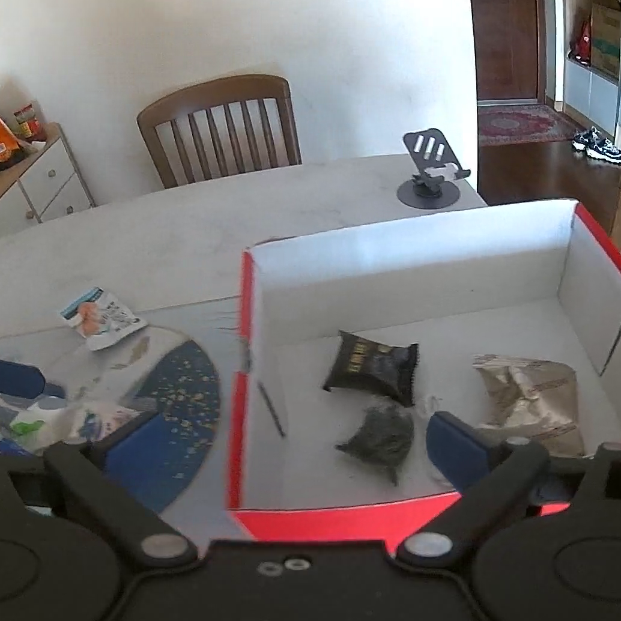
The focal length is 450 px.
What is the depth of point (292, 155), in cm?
122.6
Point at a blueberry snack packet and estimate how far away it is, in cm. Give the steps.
Location: (369, 367)
Edges: (335, 360), (413, 375)
Apparent size = √((413 - 335)² + (375 - 360)²) = 79 px
Physical size ≈ 6.1 cm
Distance from the camera = focal length · physical size / apparent size = 450 · 6.1 / 79 = 34.7 cm
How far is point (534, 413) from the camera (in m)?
0.26
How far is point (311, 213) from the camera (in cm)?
56.3
